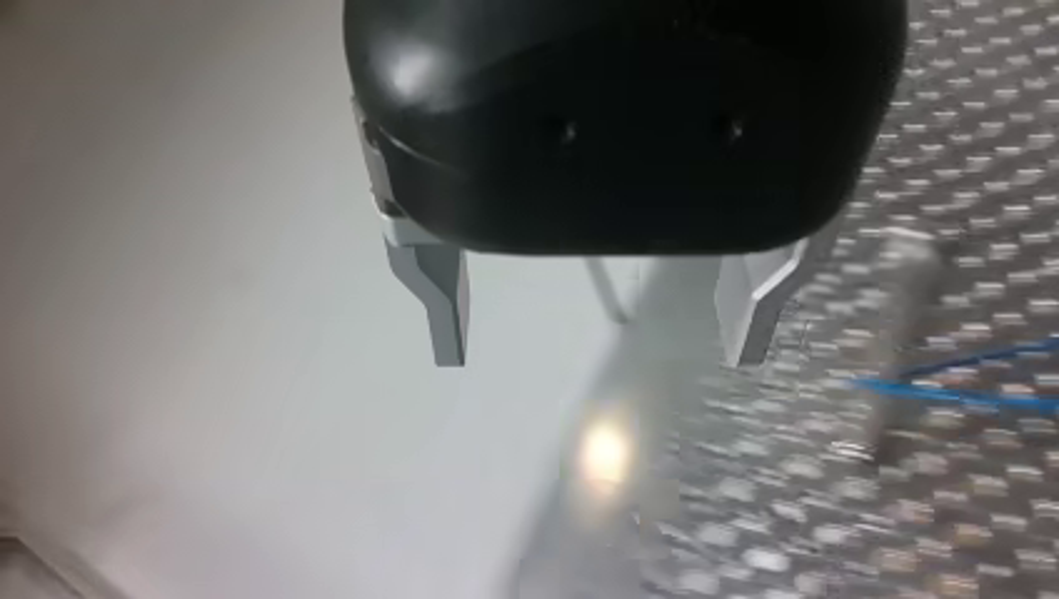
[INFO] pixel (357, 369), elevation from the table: 0.0 cm
